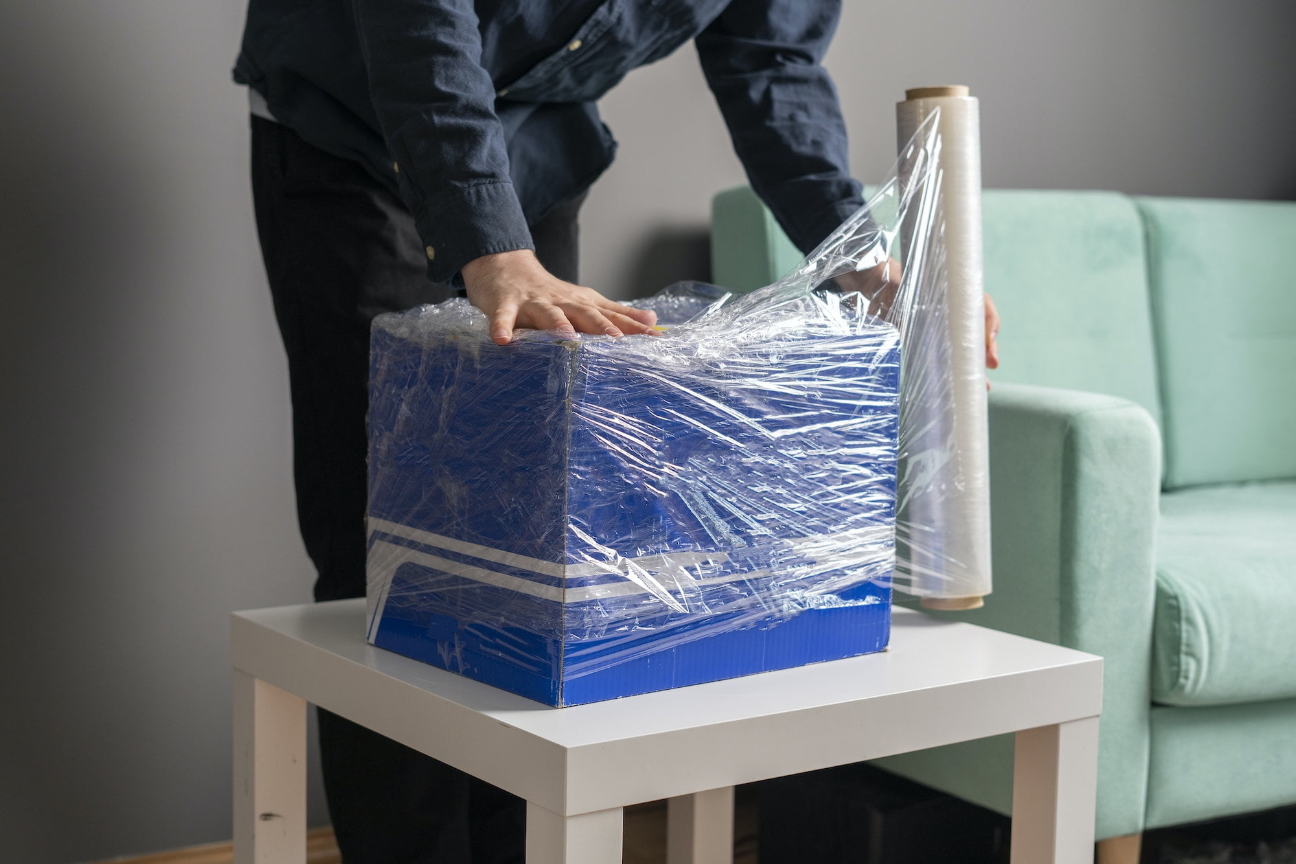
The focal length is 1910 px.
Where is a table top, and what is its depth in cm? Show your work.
Pixel: (679, 723)
Edges: (238, 664), (1100, 703)
Apparent span = √((1100 - 238)² + (703 - 664)²) = 863 px
Actual span ≈ 72.6 cm
Depth = focal length × actual span / apparent span = 1910 × 72.6 / 863 = 160.7 cm
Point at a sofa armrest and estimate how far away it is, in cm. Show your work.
Pixel: (1069, 574)
Edges: (1077, 391), (1100, 834)
Apparent span = √((1100 - 1077)² + (834 - 391)²) = 444 px
Actual span ≈ 52.2 cm
Depth = focal length × actual span / apparent span = 1910 × 52.2 / 444 = 224.6 cm
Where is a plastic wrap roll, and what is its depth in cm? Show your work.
Pixel: (946, 378)
Edges: (946, 607), (950, 87)
Apparent span = √((950 - 946)² + (607 - 87)²) = 520 px
Actual span ≈ 50.0 cm
Depth = focal length × actual span / apparent span = 1910 × 50.0 / 520 = 183.7 cm
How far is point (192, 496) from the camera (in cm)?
259.2
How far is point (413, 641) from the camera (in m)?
1.694
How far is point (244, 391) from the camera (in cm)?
262.5
